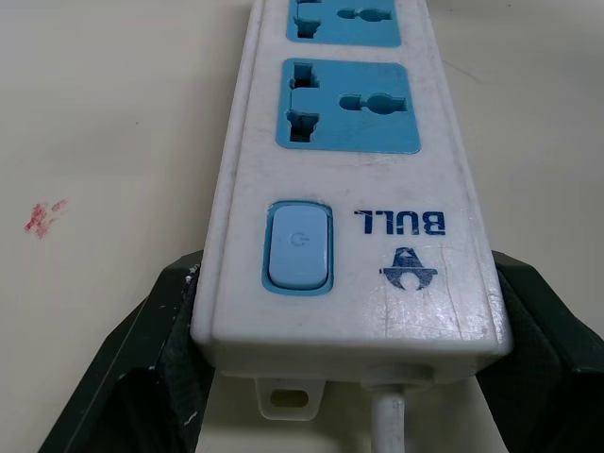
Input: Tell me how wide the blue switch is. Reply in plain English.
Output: About 1.1 cm across.
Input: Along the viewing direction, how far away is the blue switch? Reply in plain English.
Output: 7.1 cm from the camera.
